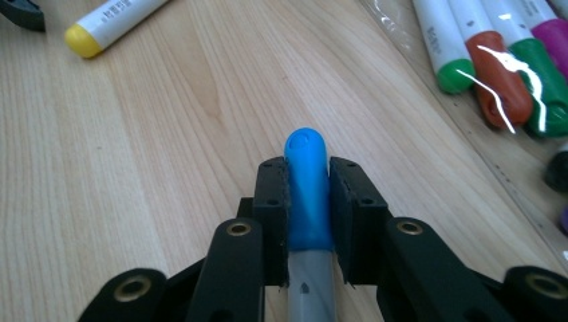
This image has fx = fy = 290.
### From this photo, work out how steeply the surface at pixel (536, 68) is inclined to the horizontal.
9 deg

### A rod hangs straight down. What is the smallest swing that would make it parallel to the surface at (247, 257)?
49 deg

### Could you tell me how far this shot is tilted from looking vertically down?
28 deg

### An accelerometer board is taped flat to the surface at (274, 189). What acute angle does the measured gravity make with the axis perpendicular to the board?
40 deg

